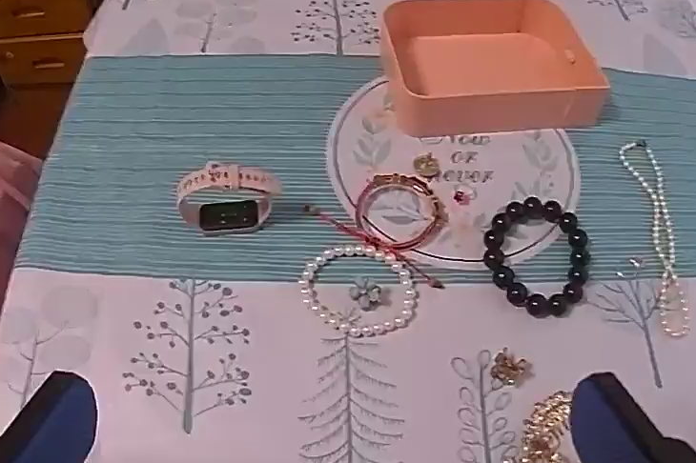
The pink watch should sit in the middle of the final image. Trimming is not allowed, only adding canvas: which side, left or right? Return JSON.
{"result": "left"}
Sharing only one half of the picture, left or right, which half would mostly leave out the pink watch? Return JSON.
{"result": "right"}
